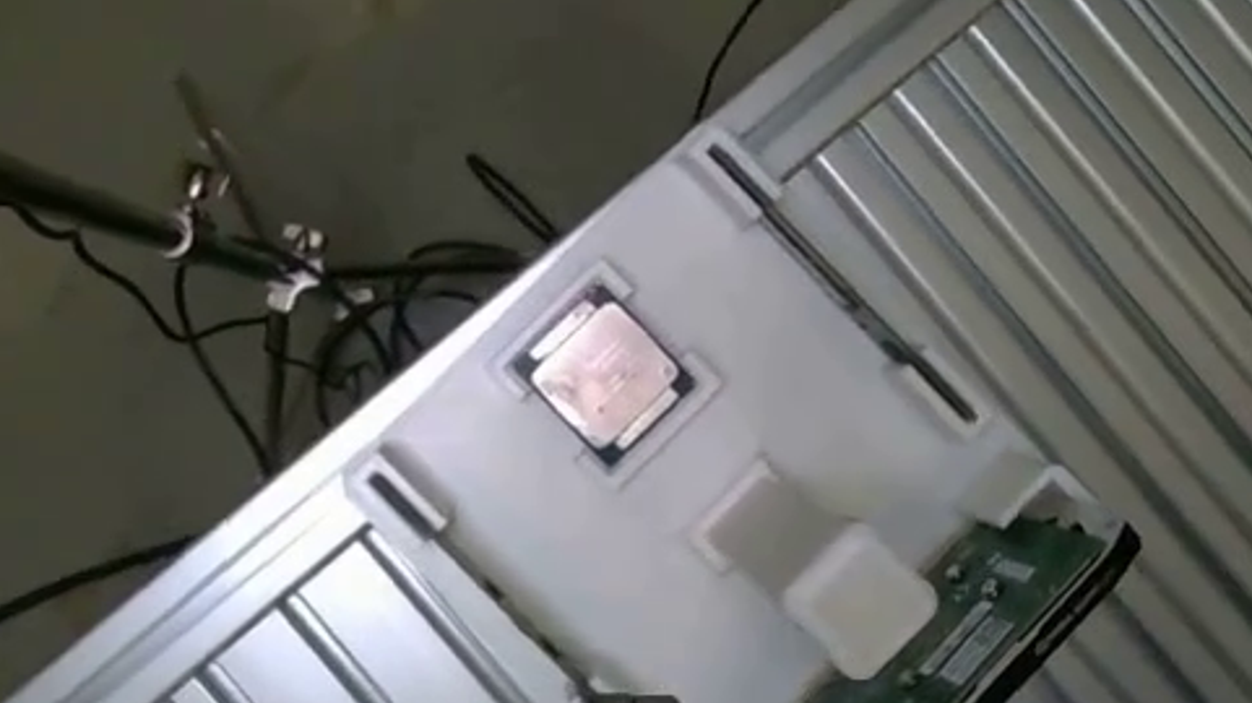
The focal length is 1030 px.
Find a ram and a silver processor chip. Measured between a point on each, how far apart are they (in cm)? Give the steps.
Ram: at (953, 649), depth ≈ 32.5 cm
Silver processor chip: at (607, 371), depth ≈ 36.7 cm
Gap across the image ≈ 13.9 cm
Depth gap = 36.7 - 32.5 = 4.2 cm
Distance = sqrt(gap across the image^2 + depth gap^2) = sqrt(13.9^2 + 4.2^2) = 14.5 cm
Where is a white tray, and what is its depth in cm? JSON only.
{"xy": [743, 360], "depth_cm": 38.2}
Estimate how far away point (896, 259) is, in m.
0.395
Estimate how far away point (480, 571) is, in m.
0.376
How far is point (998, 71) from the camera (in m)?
0.399
